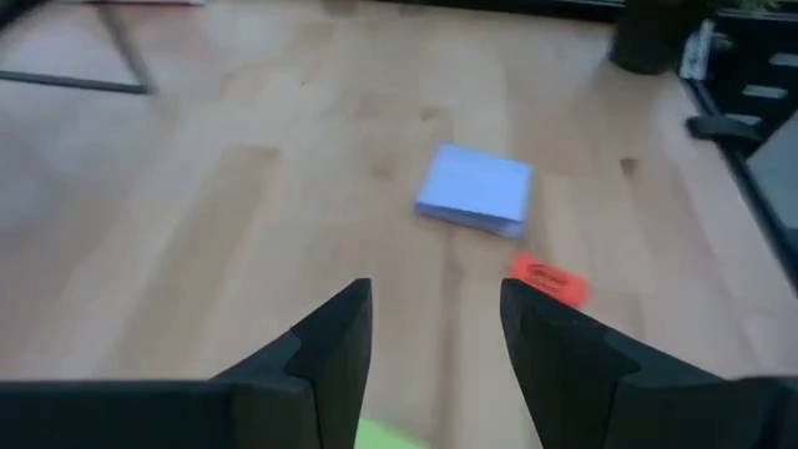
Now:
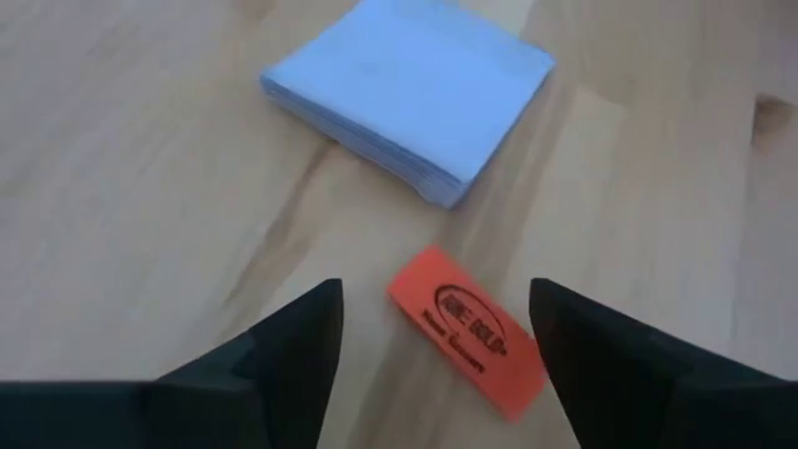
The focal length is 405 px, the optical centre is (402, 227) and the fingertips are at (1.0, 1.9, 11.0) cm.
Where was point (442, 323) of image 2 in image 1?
[536, 279]
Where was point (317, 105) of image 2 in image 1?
[445, 208]
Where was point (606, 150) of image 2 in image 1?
[568, 197]
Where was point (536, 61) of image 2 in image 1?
[523, 168]
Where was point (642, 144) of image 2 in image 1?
[581, 191]
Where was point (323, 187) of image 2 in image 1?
[459, 244]
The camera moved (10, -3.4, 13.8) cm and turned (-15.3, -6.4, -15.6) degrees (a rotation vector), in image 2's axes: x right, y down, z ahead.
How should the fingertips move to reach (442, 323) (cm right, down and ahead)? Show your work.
In image 1: (536, 279)
Lens distortion: small
Corrected for the turn = (536, 279) rotated by (15.3, 6.4, 15.6) degrees = (581, 213)
Shift in x = 581 − 442 = 139 px
Pixels from centre = 581 − 402 = 179 px
Depth = (focal length × move right − pixels from centre × move ahead) ÷ shift = (405 × 10 − 179 × 13.8) ÷ 139 = (4050 − 2470.2) ÷ 139 = 1579.8 ÷ 139 = 11.4 cm
Right of the camera = (x − centre x) × depth ÷ focal length = (442 − 402) × 11.4 ÷ 405 = 1.1 cm
Down from the camera = (y − centre y) × depth ÷ focal length = (323 − 227) × 11.4 ÷ 405 = 2.7 cm
From the fingertips = (right, down, depth) − fingertips = (1.1, 2.7, 11.4) − (1.0, 1.9, 11.0) = (0.1, 0.8, 0.4) cm
Between the fingers? yes
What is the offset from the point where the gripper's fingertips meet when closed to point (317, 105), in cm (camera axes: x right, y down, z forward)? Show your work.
In image 1: (445, 208)
Lens distortion: small
Corrected for the turn = (445, 208) rotated by (15.3, 6.4, 15.6) degrees = (513, 115)
Shift in x = 513 − 317 = 196 px
Pixels from centre = 513 − 402 = 111 px
Depth = (focal length × move right − pixels from centre × move ahead) ÷ shift = (405 × 10 − 111 × 13.8) ÷ 196 = (4050 − 1531.8) ÷ 196 = 2518.2 ÷ 196 = 12.8 cm
Right of the camera = (x − centre x) × depth ÷ focal length = (317 − 402) × 12.8 ÷ 405 = -2.7 cm
Down from the camera = (y − centre y) × depth ÷ focal length = (105 − 227) × 12.8 ÷ 405 = -3.9 cm
From the fingertips = (right, down, depth) − fingertips = (-2.7, -3.9, 12.8) − (1.0, 1.9, 11.0) = (-3.7, -5.8, 1.8) cm
Between the fingers? no
